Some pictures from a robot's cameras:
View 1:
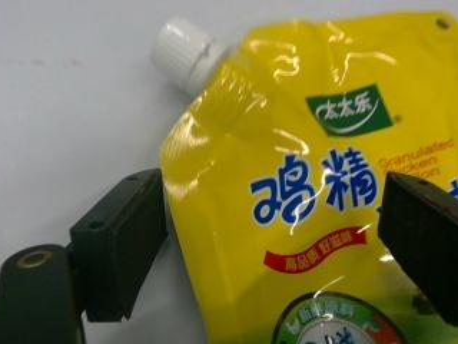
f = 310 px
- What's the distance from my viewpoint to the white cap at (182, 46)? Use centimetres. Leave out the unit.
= 10.5
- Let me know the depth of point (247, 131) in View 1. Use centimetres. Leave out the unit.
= 10.7
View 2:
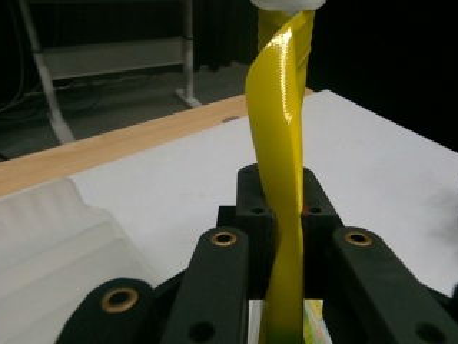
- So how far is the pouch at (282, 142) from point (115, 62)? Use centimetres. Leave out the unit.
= 170.7
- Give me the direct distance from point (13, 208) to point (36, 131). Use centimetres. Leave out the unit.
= 153.5
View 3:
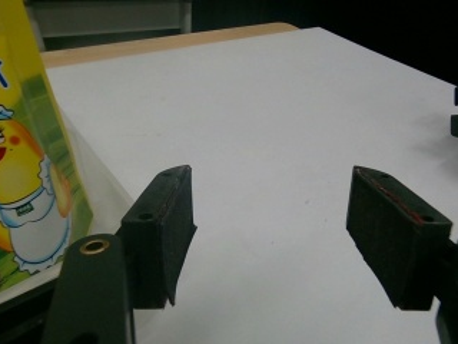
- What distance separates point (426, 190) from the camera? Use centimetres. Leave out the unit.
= 28.1
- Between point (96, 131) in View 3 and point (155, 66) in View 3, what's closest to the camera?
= point (96, 131) in View 3
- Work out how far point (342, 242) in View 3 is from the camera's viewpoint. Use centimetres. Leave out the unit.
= 22.8
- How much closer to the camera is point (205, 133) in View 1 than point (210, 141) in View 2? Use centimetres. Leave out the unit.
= 37.9
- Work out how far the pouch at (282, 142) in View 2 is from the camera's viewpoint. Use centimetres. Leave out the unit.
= 8.4
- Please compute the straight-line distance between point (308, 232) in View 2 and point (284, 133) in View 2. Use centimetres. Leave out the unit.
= 2.7
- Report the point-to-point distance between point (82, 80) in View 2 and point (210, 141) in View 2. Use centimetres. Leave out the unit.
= 167.7
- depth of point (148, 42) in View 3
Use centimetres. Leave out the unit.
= 51.9
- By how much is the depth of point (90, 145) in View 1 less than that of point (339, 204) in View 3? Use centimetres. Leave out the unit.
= 14.1
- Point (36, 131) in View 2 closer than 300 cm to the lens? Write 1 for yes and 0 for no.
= 1
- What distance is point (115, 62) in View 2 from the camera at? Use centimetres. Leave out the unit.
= 159.0
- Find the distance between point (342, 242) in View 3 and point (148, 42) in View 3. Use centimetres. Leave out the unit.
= 45.2
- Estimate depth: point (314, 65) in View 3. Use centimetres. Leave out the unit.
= 47.6
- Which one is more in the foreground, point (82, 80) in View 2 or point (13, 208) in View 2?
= point (13, 208) in View 2
